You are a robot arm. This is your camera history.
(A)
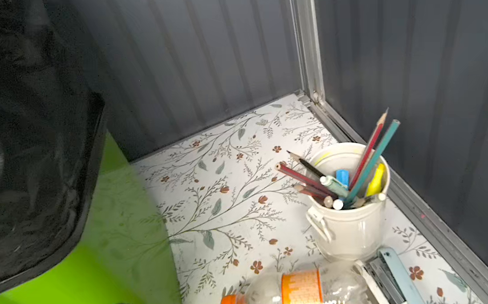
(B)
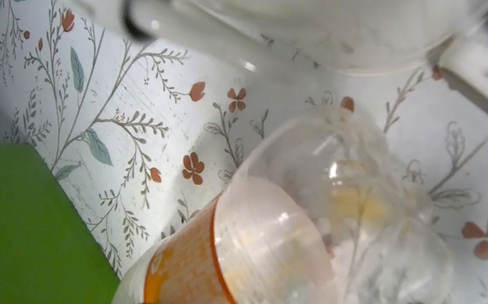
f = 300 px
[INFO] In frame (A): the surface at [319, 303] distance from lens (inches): 11.5
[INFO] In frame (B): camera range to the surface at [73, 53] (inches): 9.0
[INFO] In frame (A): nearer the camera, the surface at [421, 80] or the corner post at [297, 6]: surface at [421, 80]
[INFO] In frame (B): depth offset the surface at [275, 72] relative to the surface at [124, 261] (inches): -3.1
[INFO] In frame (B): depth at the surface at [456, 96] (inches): 3.7
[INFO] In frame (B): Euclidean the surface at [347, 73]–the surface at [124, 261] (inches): 7.2
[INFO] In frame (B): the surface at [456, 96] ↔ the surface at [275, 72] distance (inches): 2.9
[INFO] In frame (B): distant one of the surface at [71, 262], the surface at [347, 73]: surface at [71, 262]
